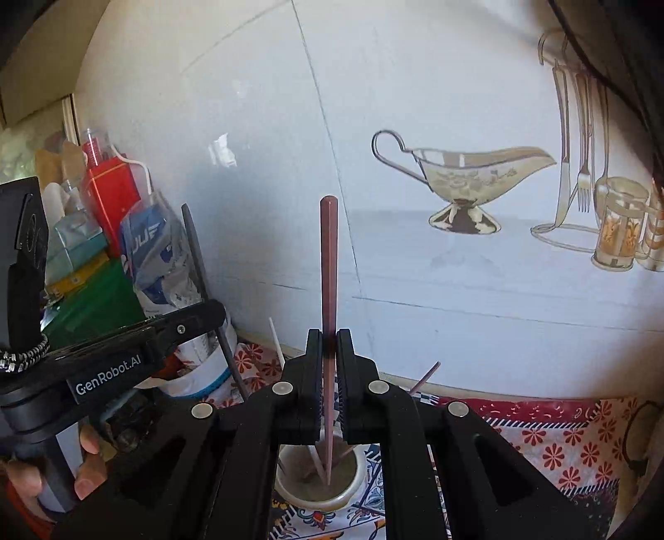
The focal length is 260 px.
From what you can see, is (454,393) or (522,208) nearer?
(522,208)

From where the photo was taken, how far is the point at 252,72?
0.167 metres

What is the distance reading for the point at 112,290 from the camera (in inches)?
13.85

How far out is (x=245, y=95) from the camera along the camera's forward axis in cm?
18.5

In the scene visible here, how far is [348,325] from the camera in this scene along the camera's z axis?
298 millimetres

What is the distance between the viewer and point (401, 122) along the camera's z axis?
14.8 cm

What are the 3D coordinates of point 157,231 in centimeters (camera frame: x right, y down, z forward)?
(-21.8, -5.6, 28.0)

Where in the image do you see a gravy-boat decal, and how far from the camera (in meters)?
[461, 175], 0.149 meters

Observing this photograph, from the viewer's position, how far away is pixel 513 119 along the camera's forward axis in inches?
4.19

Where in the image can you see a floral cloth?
(560,435)

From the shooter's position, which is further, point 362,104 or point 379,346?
point 379,346

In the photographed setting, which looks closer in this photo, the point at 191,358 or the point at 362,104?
the point at 362,104

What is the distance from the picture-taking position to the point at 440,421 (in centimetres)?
6.2

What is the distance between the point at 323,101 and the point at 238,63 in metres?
0.101

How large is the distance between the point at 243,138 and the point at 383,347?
0.904ft

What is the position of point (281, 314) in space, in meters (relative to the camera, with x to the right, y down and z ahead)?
(-0.061, 0.057, 0.357)

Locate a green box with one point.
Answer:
[96,299]

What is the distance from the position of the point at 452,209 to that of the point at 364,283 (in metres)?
0.114

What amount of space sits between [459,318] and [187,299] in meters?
0.323

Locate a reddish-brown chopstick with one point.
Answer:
(328, 266)

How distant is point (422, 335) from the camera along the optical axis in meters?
0.250

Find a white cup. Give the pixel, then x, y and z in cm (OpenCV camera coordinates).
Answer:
[286,489], at (-3.6, 20.4, 17.7)
